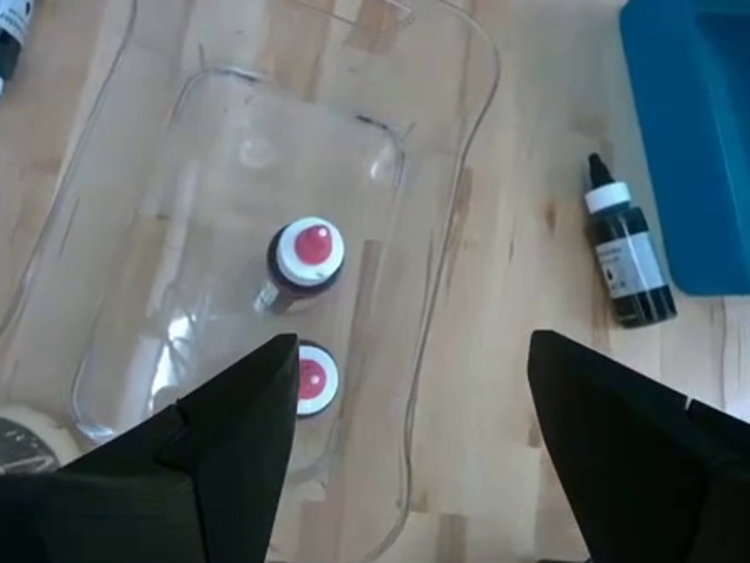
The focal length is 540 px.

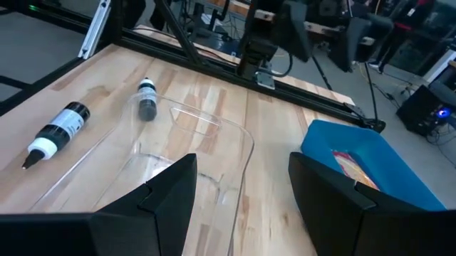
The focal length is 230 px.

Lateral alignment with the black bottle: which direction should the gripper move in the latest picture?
left
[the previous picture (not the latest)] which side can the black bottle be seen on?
right
